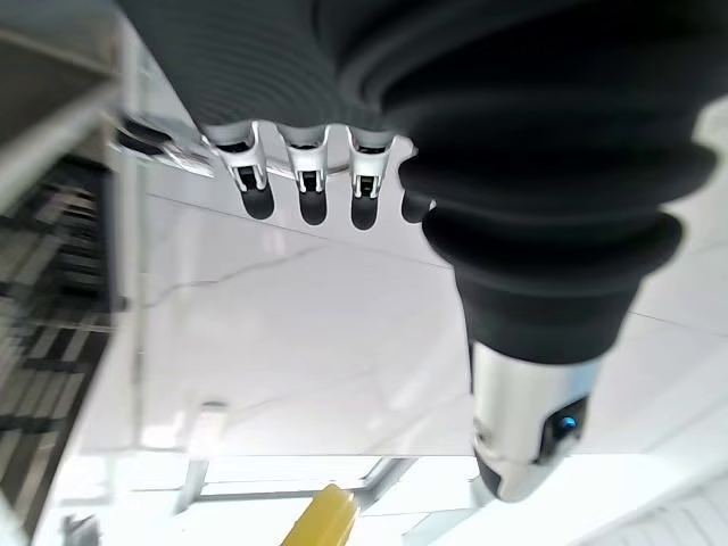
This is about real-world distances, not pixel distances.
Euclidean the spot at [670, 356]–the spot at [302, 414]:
49 inches
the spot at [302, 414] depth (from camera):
40 inches
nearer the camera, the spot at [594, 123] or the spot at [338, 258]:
the spot at [594, 123]
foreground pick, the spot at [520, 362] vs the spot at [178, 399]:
the spot at [520, 362]
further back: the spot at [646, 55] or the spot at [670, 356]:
the spot at [670, 356]
